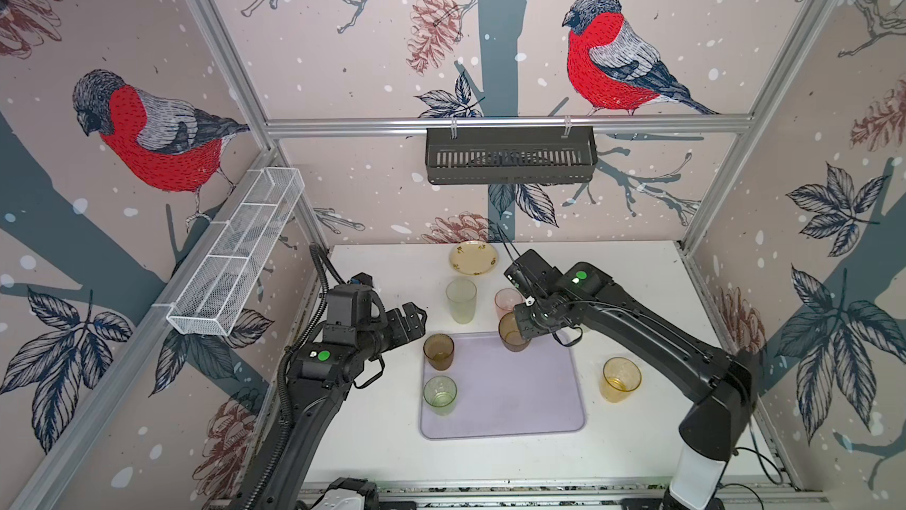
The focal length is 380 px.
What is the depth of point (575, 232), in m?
1.231
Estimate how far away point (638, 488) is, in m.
0.807
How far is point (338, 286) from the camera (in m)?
0.594
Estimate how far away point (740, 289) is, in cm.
101.5
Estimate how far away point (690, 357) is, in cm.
47.5
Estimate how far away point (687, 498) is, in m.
0.622
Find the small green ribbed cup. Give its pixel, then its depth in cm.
(439, 390), 90.7 cm
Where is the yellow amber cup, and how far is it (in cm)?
(619, 379), 92.9 cm
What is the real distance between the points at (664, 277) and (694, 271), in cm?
14.9
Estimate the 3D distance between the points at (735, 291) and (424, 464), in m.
0.906
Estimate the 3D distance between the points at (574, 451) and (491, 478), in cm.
19.1
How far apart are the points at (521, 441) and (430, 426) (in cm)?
20.7
